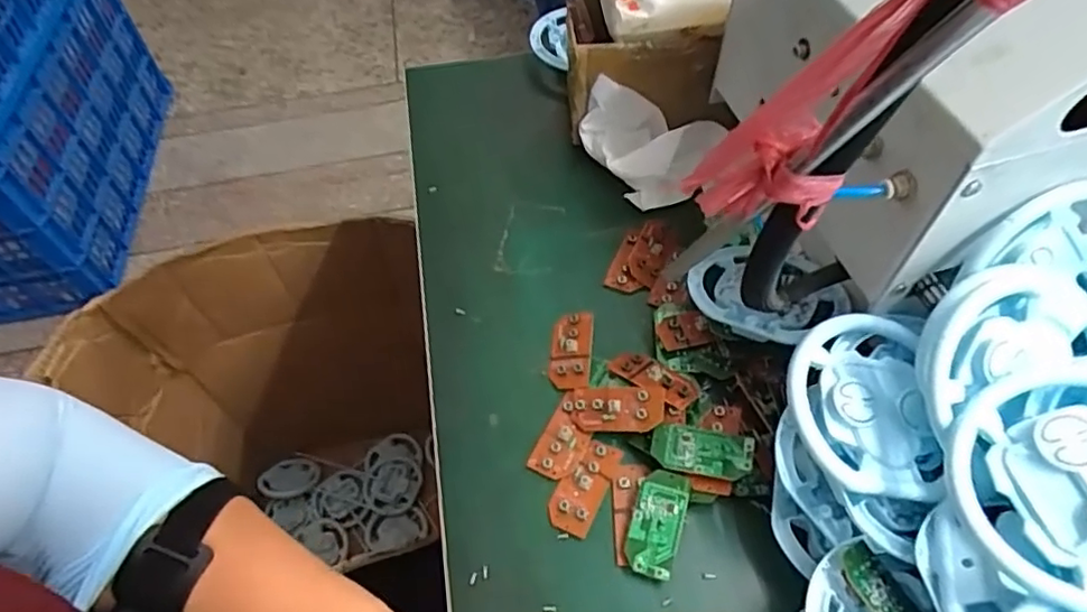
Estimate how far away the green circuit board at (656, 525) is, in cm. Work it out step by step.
Opposite edges: (671, 472), (643, 576)
Real size ≈ 6.4 cm
Apparent size = √((671 - 643)² + (576 - 472)²) = 108 px
Focal length ≈ 660 px
Depth = focal length × real size / apparent size = 660 × 6.4 / 108 = 39.1 cm
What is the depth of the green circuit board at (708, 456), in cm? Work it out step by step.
Opposite edges: (650, 442), (753, 462)
Real size ≈ 6.4 cm
Apparent size = √((753 - 650)² + (462 - 442)²) = 105 px
Depth = focal length × real size / apparent size = 660 × 6.4 / 105 = 40.2 cm
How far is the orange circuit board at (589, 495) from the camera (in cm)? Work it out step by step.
Opposite edges: (604, 443), (561, 531)
Real size ≈ 6.1 cm
Apparent size = √((604 - 561)² + (531 - 443)²) = 98 px
Depth = focal length × real size / apparent size = 660 × 6.1 / 98 = 41.1 cm
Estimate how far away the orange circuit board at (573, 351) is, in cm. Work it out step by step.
Opposite edges: (574, 312), (567, 391)
Real size ≈ 5.5 cm
Apparent size = √((574 - 567)² + (391 - 312)²) = 79 px
Depth = focal length × real size / apparent size = 660 × 5.5 / 79 = 45.9 cm
